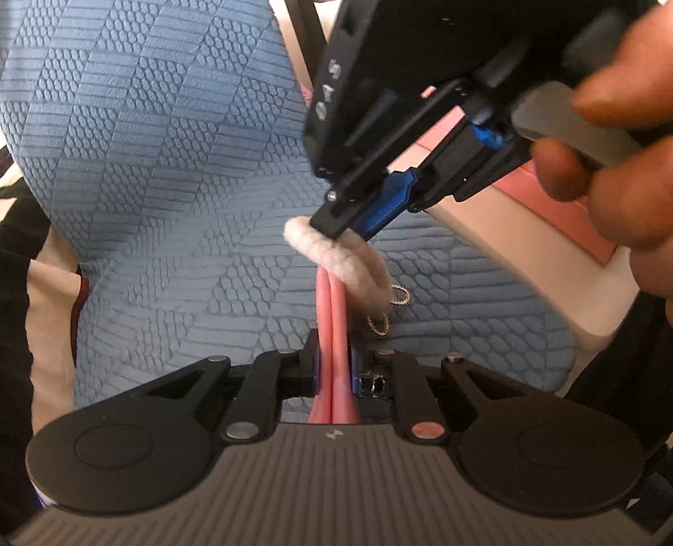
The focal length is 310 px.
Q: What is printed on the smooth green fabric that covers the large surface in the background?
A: The fabric in the background is blue and textured rather than smooth and green, and it shows no print beyond its raised pattern.
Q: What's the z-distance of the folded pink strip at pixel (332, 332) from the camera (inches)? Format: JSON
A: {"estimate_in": 5.1}
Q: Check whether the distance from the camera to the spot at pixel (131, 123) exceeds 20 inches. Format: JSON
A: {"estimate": false}
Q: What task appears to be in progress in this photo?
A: Two grippers appear to be handling a soft, pale, fuzzy item with a pink strip, possibly passing it from one to the other.
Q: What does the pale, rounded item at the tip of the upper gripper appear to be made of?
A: Soft, fuzzy fabric or yarn
